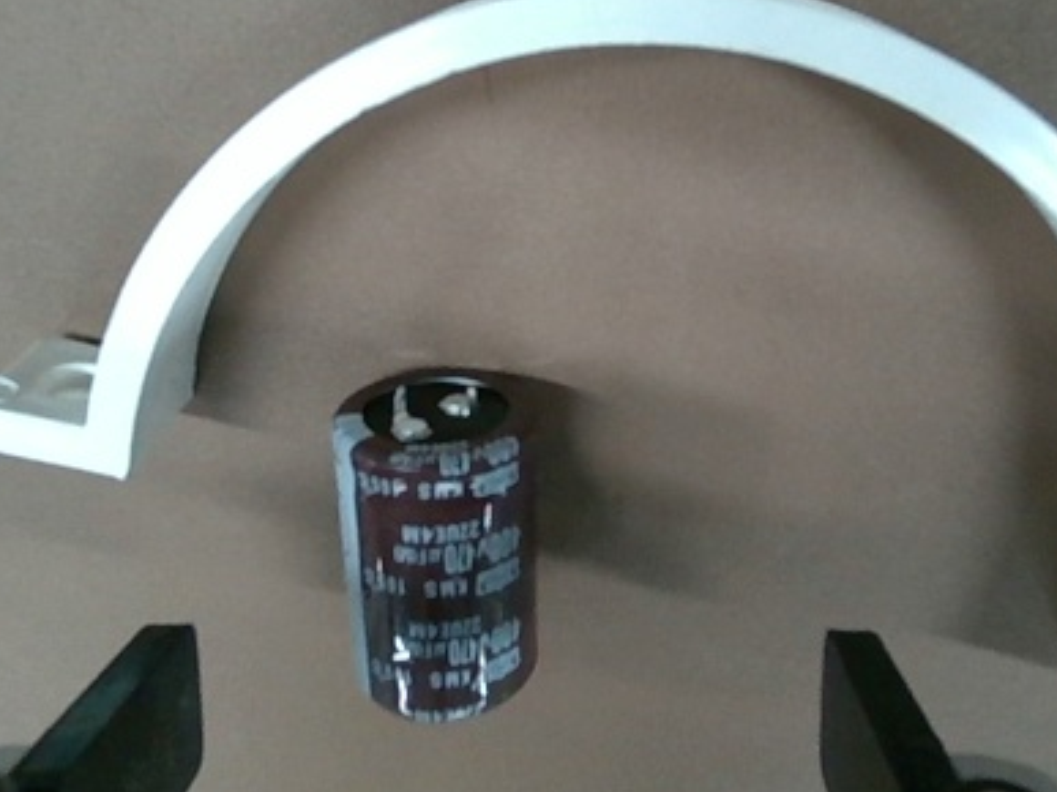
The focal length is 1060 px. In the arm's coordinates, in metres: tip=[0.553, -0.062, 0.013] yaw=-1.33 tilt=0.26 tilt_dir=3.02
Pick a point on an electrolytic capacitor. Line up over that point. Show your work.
Electrolytic capacitor: at (435, 547)
Spot straight below the gripper: (510, 687)
Offset right in the image ≈ -0.008 m
Offset up in the image ≈ 0.029 m
Image right, in the arm's axes = (cos(yaw), sin(yaw)) = (cos(-1.33), sin(-1.33)) = (0.238, -0.971)
Image up, in the arm's axes = (-sin(yaw), cos(yaw)) = (0.971, 0.238)
Move = offset right × image right + offset up × image up = -0.008 × (0.238, -0.971) + 0.029 × (0.971, 0.238) = (0.026, 0.015) m
New position = tip + move = (0.553, -0.062) + (0.026, 0.015) = (0.579, -0.047) m
Length of the move = √(0.026² + 0.015²) = 0.030 m
Already lined up (within 0.02 m)? 0.030 ≥ 0.02, so no
